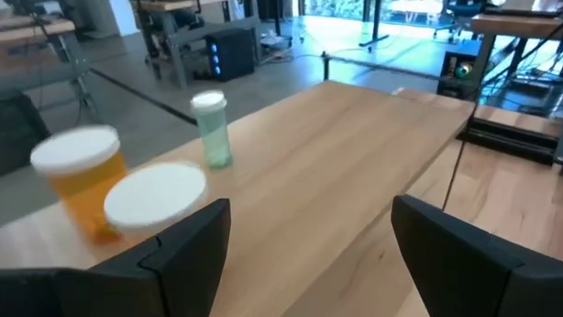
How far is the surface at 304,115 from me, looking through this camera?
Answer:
about 34.3cm
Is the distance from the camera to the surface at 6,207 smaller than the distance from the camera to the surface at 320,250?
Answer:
no
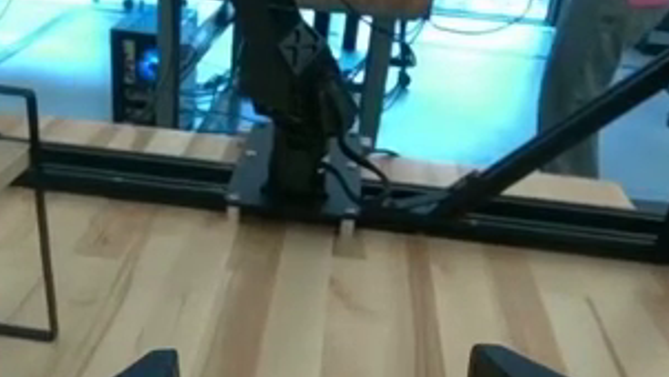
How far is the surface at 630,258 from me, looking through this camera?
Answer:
about 70.1cm
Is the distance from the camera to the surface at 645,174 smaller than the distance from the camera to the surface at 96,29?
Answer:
yes
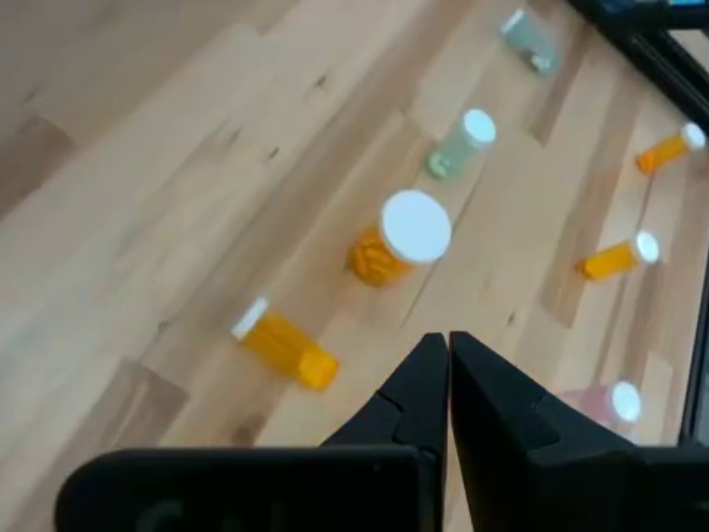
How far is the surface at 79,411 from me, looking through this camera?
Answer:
about 25.2cm
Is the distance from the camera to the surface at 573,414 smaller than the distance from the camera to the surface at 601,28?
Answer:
yes
